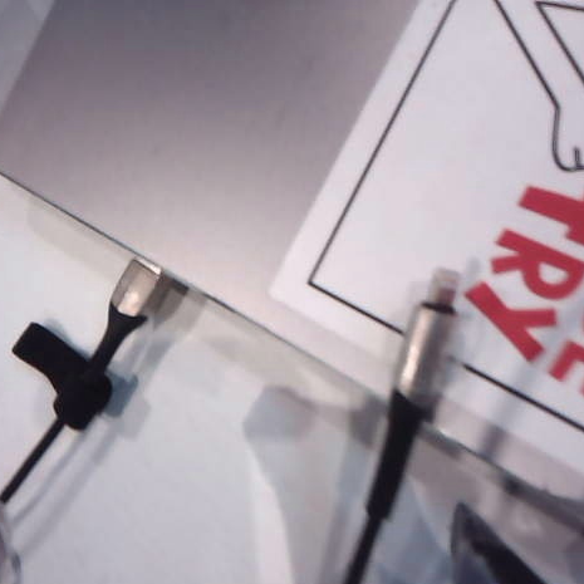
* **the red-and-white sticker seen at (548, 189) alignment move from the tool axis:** 6 centimeters right, then 4 centimeters up.
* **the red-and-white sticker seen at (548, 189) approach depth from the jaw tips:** 5 centimeters.
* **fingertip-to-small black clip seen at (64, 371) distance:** 11 centimeters.
